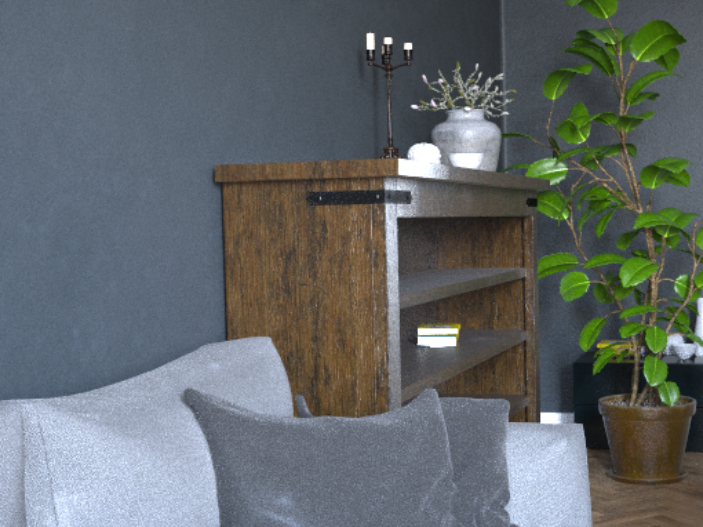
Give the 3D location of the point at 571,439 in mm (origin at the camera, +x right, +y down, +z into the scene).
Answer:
(444, 355, 2443)

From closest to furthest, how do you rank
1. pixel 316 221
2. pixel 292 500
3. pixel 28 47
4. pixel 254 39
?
pixel 292 500 < pixel 28 47 < pixel 316 221 < pixel 254 39

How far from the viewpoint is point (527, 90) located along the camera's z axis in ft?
19.3

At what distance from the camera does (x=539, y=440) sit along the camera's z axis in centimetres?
245

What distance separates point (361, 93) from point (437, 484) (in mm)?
2069

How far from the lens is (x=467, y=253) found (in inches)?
181

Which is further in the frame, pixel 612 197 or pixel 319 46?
pixel 612 197

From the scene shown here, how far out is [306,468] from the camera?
77.9 inches

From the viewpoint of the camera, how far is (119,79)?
253cm

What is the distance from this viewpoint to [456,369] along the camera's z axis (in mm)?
3517

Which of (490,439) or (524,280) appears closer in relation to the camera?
(490,439)

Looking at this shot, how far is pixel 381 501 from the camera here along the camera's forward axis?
6.62 ft

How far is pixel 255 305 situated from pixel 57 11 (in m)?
0.88

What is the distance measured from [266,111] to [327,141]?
0.45 m

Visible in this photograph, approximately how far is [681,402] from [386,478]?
307cm

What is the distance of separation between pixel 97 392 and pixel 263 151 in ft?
4.21

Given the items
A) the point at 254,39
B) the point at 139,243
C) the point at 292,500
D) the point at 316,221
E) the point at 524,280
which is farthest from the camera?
the point at 524,280

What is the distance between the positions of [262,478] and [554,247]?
4108 mm

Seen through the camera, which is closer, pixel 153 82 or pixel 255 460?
pixel 255 460

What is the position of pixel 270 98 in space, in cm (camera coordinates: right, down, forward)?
(-21, -44, 326)

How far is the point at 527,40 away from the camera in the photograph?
5886 mm

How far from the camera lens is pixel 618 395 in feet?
16.0

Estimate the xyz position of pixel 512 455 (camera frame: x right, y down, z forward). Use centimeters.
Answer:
(32, 39, 243)
